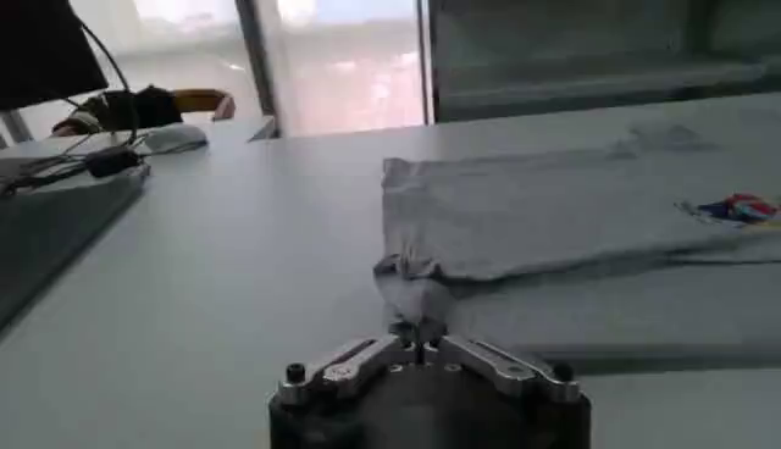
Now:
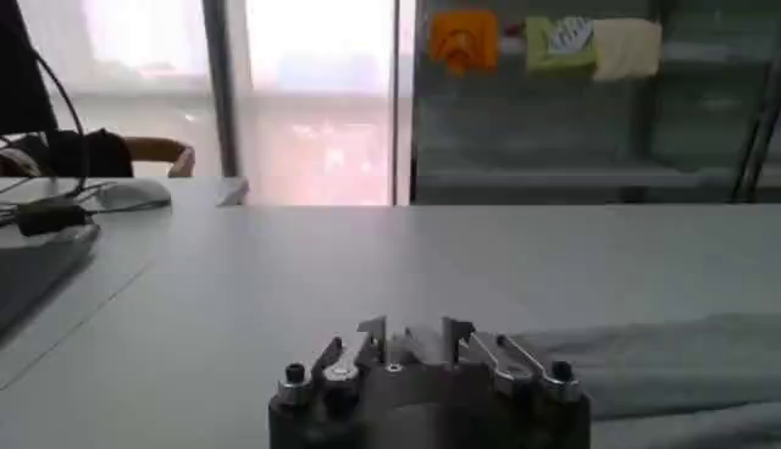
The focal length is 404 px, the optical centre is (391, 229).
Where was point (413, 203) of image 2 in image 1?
[438, 121]
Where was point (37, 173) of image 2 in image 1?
[99, 129]
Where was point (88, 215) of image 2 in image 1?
[140, 157]
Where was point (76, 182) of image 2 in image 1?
[129, 133]
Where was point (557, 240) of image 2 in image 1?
[552, 144]
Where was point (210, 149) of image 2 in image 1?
[249, 92]
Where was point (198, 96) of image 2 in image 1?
[235, 42]
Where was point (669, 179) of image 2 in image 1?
[723, 75]
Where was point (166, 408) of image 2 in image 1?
[197, 282]
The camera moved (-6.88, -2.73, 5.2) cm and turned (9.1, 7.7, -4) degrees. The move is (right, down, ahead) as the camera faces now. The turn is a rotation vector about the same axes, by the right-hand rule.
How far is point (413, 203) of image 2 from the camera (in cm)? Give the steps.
Match in image 1: (438, 121)
Lens distortion: small
Without the rotation = (438, 121) rotated by (-9.1, -7.7, 4) degrees = (388, 190)
Shift in x = 388 − 413 = -25 px
Pixels from centre = 388 − 391 = -3 px
Depth = (focal length × move right − pixels from centre × move ahead) / shift = (404 × (-6.88) − (-3) × 5.2) / (-25) = (-2779.52 − (-15.6)) / (-25) = -2763.92 / (-25) = 110.6 cm
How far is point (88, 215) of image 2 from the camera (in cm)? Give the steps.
Match in image 1: (140, 157)
Lens distortion: small
Without the rotation = (140, 157) rotated by (-9.1, -7.7, 4) degrees = (68, 198)
Shift in x = 68 − 88 = -20 px
Pixels from centre = 68 − 391 = -323 px
Depth = (focal length × move right − pixels from centre × move ahead) / shift = (404 × (-6.88) − (-323) × 5.2) / (-20) = (-2779.52 − (-1679.6)) / (-20) = -1099.92 / (-20) = 55.0 cm
